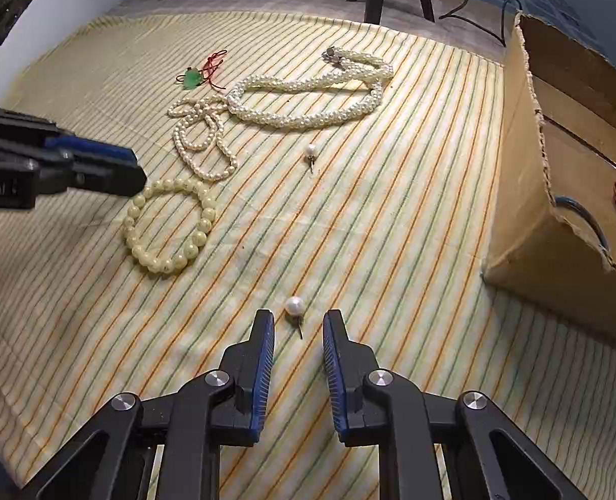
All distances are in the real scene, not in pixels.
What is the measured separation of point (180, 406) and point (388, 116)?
196mm

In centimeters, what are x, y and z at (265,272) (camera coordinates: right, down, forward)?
(-2.0, 1.1, 14.9)

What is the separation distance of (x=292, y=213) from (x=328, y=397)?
92 millimetres

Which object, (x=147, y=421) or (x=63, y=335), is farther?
(x=63, y=335)

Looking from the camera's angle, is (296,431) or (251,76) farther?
(251,76)

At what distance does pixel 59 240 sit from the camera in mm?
165

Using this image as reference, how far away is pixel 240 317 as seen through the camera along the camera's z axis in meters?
0.141

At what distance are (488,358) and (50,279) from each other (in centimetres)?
25.9

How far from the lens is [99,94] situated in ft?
0.765

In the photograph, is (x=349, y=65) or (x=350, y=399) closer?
(x=350, y=399)

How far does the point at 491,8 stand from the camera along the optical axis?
0.311 meters

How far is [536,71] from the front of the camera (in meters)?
0.208

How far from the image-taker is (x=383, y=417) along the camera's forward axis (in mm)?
70

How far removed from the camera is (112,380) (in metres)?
0.126

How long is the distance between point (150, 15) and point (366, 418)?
1.716 ft

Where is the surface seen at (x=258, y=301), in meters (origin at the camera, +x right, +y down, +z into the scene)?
(-0.023, 0.024, 0.143)

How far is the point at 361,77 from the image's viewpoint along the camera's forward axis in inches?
7.82

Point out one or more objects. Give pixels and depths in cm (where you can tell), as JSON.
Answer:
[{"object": "thick twisted pearl necklace", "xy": [315, 99]}, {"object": "cream bead bracelet", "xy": [171, 225]}, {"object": "open cardboard box", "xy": [543, 227], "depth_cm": 9.1}, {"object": "thin pearl strand", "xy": [202, 139]}]
